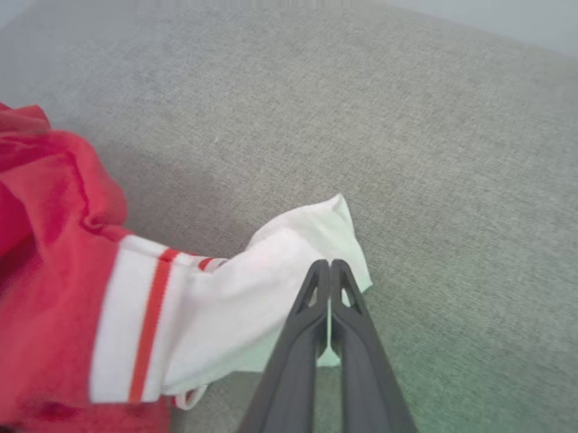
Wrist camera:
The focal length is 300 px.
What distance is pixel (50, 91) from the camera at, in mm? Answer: Seen from the camera, pixel (50, 91) lies at a depth of 253 millimetres.
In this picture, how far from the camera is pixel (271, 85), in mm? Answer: From the viewpoint of this photo, pixel (271, 85) is 203 millimetres away.
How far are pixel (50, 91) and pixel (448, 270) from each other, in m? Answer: The actual distance between pixel (50, 91) and pixel (448, 270) is close to 0.314 metres.
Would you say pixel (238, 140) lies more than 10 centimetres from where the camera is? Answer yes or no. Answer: Yes.
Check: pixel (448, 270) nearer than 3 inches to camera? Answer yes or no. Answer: No.
